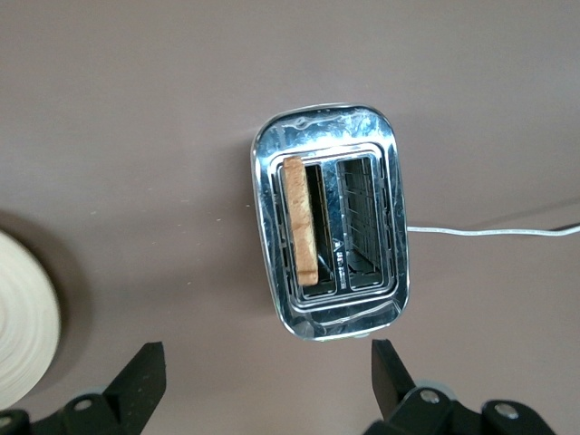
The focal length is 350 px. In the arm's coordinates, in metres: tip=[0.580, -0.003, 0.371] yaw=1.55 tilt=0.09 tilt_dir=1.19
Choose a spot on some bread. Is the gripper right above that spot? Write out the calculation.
Bread: pixel (301, 219)
Going straight down, the gripper lands at: (263, 248)
Gap right in the image ≈ 0.037 m
Gap up in the image ≈ 0.031 m
Image right, in the arm's axes = (cos(yaw), sin(yaw)) = (cos(1.55), sin(1.55)) = (0.021, 1.000)
Image up, in the arm's axes = (-sin(yaw), cos(yaw)) = (-1.000, 0.021)
Move = gap right · image right + gap up · image up = 0.037 · (0.021, 1.000) + 0.031 · (-1.000, 0.021) = (-0.030, 0.038) m
Target = tip + move = (0.580, -0.003) + (-0.030, 0.038) = (0.550, 0.035) m
Length of the move = √((-0.030)² + 0.038²) = 0.048 m
Lined up (within 0.02 m)? 0.048 ≥ 0.02, so no
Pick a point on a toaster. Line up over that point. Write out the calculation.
Toaster: pixel (272, 190)
Going straight down, the gripper lands at: (263, 248)
Gap right in the image ≈ 0.010 m
Gap up in the image ≈ 0.059 m
Image right, in the arm's axes = (cos(yaw), sin(yaw)) = (cos(1.55), sin(1.55)) = (0.021, 1.000)
Image up, in the arm's axes = (-sin(yaw), cos(yaw)) = (-1.000, 0.021)
Move = gap right · image right + gap up · image up = 0.010 · (0.021, 1.000) + 0.059 · (-1.000, 0.021) = (-0.059, 0.011) m
Target = tip + move = (0.580, -0.003) + (-0.059, 0.011) = (0.521, 0.008) m
Length of the move = √((-0.059)² + 0.011²) = 0.060 m
Lined up before moving (within 0.02 m)? 0.060 ≥ 0.02, so no
